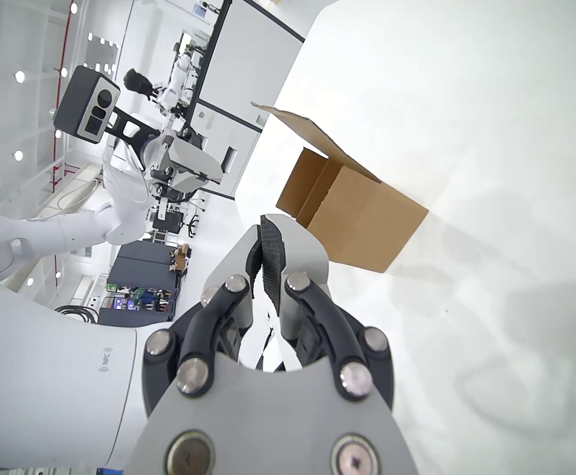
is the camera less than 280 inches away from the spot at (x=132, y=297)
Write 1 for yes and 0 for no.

1

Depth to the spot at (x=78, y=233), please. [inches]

Maybe 17.8 inches.

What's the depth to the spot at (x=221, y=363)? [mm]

It's 59 millimetres away.

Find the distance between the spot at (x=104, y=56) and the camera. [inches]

About 194.7 inches.

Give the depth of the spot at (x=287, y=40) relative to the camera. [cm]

Depth: 77.6 centimetres.

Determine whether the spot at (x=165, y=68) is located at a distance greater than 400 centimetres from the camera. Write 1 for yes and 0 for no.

1

